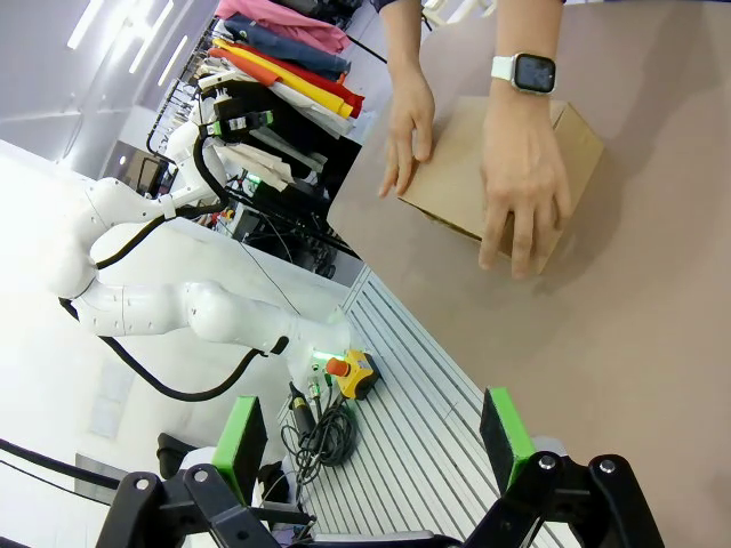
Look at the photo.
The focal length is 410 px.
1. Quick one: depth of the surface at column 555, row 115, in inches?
Approximately 15.0 in
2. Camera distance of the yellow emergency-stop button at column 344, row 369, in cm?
Approximately 85.5 cm
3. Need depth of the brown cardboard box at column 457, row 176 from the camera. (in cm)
Approximately 48.8 cm
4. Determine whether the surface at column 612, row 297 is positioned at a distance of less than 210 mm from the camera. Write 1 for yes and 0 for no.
0
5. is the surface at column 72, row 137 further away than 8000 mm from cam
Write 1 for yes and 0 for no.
0
